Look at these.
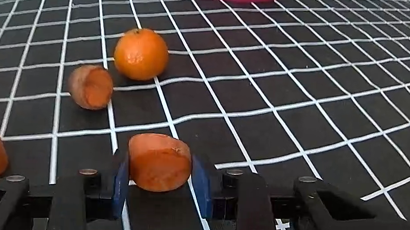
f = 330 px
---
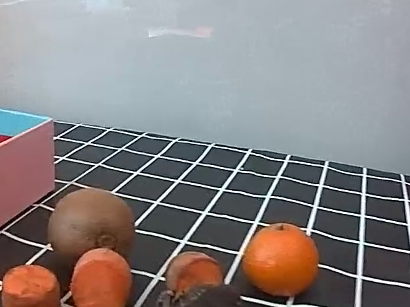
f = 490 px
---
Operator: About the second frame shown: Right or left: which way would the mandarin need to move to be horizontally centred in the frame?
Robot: Left
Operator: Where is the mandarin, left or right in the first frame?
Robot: Left
